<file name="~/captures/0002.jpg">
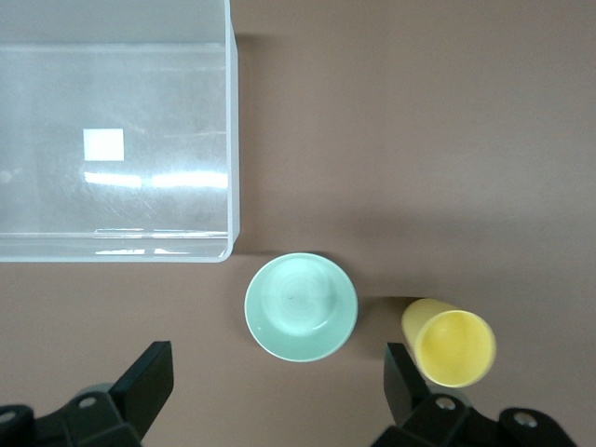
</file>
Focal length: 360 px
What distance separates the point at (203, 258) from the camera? 320 mm
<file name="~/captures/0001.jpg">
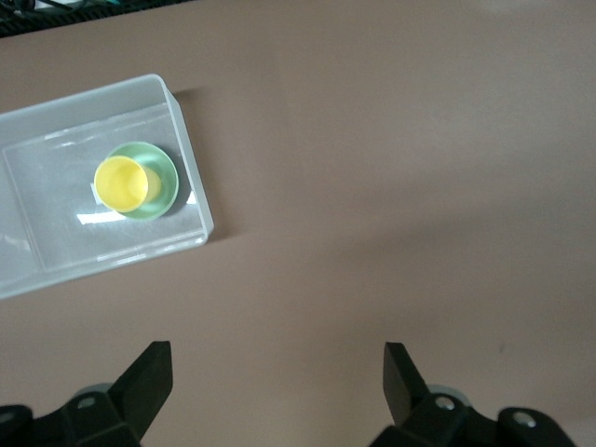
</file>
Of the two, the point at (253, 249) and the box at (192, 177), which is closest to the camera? the box at (192, 177)
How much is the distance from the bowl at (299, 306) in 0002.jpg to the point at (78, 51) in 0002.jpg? 384 mm
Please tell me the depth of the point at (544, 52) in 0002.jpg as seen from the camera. 404 mm
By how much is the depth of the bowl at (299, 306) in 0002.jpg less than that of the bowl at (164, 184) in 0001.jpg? 122 mm
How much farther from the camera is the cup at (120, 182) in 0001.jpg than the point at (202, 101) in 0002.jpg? 118 mm
